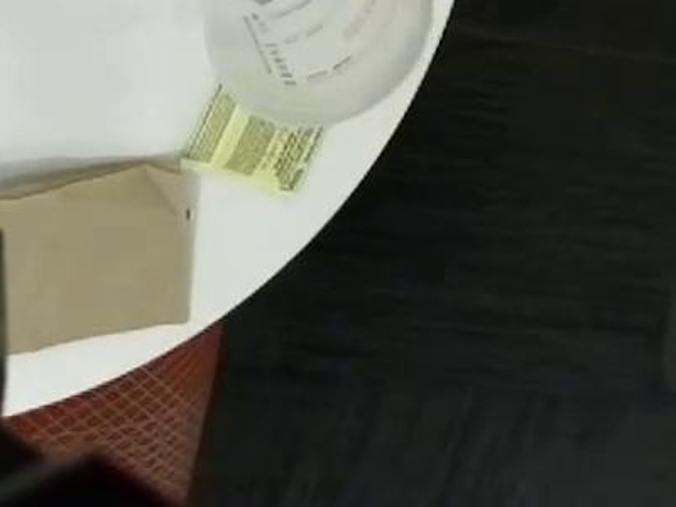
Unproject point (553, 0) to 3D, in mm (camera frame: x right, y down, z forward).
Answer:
(247, -299, 1508)

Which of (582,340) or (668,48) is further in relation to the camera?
(582,340)

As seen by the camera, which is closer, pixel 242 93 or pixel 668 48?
pixel 242 93

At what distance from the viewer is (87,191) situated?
0.61 meters

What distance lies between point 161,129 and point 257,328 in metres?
1.05

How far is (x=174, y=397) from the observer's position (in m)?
1.12

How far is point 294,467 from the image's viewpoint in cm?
179.2

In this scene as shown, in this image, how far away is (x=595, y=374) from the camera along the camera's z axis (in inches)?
72.19

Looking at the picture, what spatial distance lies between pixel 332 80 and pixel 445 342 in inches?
48.87

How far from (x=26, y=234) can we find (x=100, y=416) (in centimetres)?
50.3

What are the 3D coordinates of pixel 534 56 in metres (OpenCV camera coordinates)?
(0.230, -0.238, 1.541)

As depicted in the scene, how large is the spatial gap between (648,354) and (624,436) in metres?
0.14

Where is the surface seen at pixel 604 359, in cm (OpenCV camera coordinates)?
(35.3, 14.0, 182.3)

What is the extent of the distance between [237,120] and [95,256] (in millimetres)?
100

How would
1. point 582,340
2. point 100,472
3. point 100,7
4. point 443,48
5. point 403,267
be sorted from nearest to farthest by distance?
point 100,472, point 100,7, point 443,48, point 403,267, point 582,340

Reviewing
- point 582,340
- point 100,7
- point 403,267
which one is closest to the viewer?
point 100,7

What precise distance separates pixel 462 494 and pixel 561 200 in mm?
487

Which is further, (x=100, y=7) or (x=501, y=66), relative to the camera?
(x=501, y=66)

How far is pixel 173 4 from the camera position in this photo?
583 millimetres

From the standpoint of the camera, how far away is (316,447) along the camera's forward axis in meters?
1.78

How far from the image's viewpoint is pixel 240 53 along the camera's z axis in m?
0.52

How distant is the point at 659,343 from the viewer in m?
1.83

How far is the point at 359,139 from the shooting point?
65.2 centimetres
